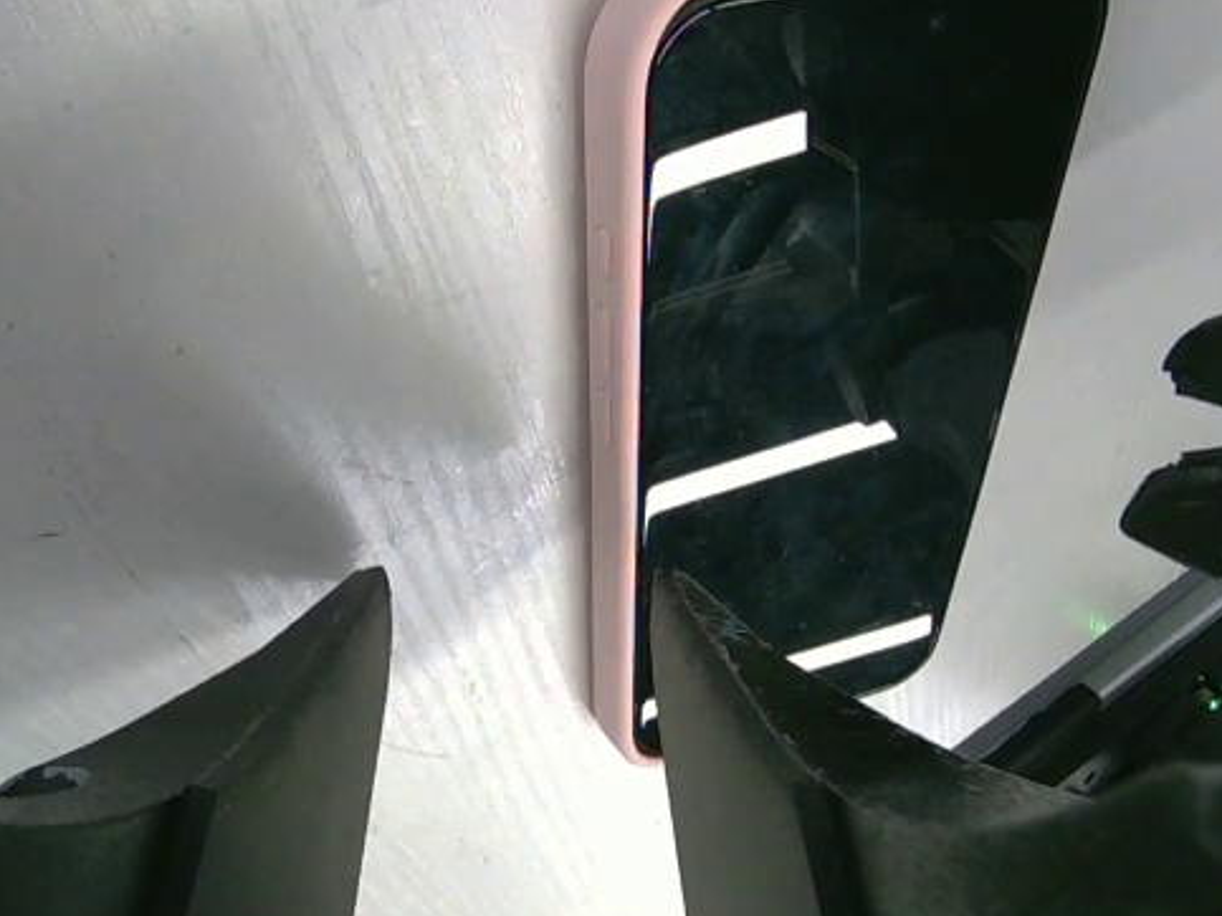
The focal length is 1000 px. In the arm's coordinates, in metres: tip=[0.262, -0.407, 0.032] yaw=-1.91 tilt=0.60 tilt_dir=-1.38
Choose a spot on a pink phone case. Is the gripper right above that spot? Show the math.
Pink phone case: pixel (643, 3)
Going straight down, the gripper lands at: (466, 531)
Error right in the picture: about 0.022 m
Error up in the picture: about 0.078 m
Picture right, in the arm's axes = (cos(yaw), sin(yaw)) = (cos(-1.91), sin(-1.91)) = (-0.333, -0.943)
Picture up, in the arm's axes = (-sin(yaw), cos(yaw)) = (0.943, -0.333)
Move = error right * picture right + error up * picture up = 0.022 * (-0.333, -0.943) + 0.078 * (0.943, -0.333) = (0.066, -0.047) m
Goal = tip + move = (0.262, -0.407) + (0.066, -0.047) = (0.328, -0.454) m
Length of the move = sqrt(0.066^2 + (-0.047)^2) = 0.081 m
Lined up (within 0.02 m)? 0.081 >= 0.02, so no
